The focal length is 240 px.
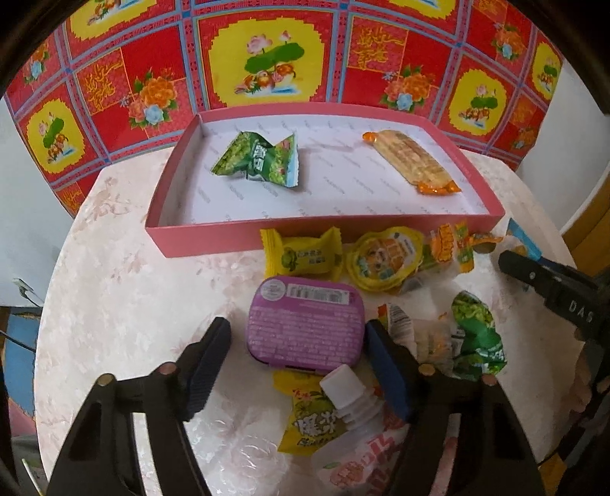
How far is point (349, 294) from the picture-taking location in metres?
0.12

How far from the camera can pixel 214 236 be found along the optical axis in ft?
0.43

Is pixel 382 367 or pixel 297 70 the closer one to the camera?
pixel 382 367

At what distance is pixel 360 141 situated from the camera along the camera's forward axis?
0.745ft

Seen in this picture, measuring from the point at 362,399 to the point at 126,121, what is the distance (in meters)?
0.33

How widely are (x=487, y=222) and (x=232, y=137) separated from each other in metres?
0.26

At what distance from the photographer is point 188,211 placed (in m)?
0.17

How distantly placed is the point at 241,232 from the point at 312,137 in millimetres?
157

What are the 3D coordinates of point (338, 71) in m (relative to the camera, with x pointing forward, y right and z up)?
(0.186, 0.046, 0.201)

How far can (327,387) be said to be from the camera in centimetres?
8.6

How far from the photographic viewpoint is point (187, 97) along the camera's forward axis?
18.4 centimetres

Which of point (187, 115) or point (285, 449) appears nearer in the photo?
point (285, 449)

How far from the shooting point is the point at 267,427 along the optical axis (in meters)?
0.10

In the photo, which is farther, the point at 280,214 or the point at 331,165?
the point at 331,165

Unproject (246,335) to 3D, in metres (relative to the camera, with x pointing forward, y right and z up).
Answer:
(0.109, -0.024, -0.037)

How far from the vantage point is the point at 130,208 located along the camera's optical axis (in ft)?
0.56

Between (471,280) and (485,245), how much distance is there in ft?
0.11

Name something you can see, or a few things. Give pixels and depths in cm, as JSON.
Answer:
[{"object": "round pale table", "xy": [114, 305], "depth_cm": 12.3}]
